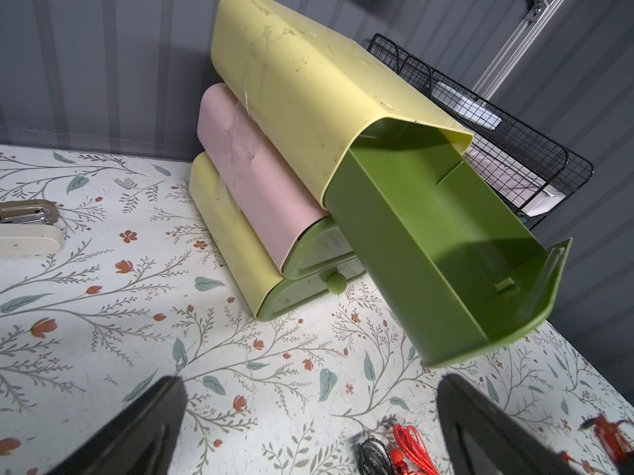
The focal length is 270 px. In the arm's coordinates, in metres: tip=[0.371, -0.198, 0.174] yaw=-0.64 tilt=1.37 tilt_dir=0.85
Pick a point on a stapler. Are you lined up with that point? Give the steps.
Stapler: at (5, 228)
Going straight down, the gripper lands: below the image
Offset right in the image ~ -0.224 m
Offset up in the image ~ 0.136 m
Image right, in the arm's axes = (cos(yaw), sin(yaw)) = (cos(-0.64), sin(-0.64)) = (0.802, -0.597)
Image up, in the arm's axes = (-sin(yaw), cos(yaw)) = (0.597, 0.802)
Move = offset right * image right + offset up * image up = -0.224 * (0.802, -0.597) + 0.136 * (0.597, 0.802) = (-0.098, 0.243) m
New position = tip + move = (0.371, -0.198) + (-0.098, 0.243) = (0.273, 0.045) m
Distance to move = sqrt((-0.098)**2 + 0.243**2) = 0.262 m
Lined up (within 0.02 m)? 0.262 >= 0.02, so no
